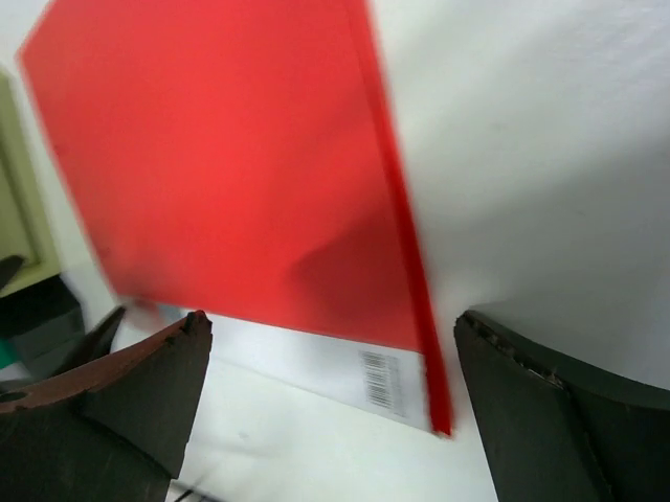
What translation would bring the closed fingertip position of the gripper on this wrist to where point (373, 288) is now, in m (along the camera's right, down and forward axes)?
(0.015, -0.009, 0.018)

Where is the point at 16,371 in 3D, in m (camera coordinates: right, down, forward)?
(-0.501, 0.183, 0.630)

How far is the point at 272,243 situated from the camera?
0.647 feet

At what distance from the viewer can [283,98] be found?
15.4 cm

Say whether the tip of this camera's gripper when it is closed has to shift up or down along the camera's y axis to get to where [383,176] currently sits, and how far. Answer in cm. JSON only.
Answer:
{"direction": "up", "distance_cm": 5.0}

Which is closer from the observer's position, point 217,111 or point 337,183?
point 337,183

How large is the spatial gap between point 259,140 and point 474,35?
96 millimetres

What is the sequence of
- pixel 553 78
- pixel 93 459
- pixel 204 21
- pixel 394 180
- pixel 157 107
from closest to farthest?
pixel 93 459, pixel 553 78, pixel 394 180, pixel 204 21, pixel 157 107

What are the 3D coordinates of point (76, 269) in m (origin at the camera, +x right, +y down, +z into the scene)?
(-0.316, 0.018, 0.489)

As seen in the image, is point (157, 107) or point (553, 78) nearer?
point (553, 78)

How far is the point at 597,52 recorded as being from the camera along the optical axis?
9.0 centimetres

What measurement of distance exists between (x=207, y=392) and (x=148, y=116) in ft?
0.82

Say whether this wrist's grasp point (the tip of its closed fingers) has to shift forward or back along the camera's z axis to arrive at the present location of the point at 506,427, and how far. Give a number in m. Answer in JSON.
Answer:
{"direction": "back", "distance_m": 0.042}

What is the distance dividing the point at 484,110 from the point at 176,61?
0.14 metres

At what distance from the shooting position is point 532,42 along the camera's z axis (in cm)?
9.7

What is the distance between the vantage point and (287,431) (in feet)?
0.96

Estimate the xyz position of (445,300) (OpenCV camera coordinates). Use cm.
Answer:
(3.8, 1.7, 14.8)

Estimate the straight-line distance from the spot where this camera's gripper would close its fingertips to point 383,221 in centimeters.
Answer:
3.9

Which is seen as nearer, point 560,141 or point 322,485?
point 560,141

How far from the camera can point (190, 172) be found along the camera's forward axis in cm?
21.8

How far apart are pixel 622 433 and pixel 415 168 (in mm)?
91

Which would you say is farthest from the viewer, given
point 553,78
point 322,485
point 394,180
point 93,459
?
point 322,485

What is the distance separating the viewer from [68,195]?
381 mm

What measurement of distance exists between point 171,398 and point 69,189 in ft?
1.13

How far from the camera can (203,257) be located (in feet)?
0.82

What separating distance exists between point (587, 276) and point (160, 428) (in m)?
0.12

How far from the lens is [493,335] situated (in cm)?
11.6
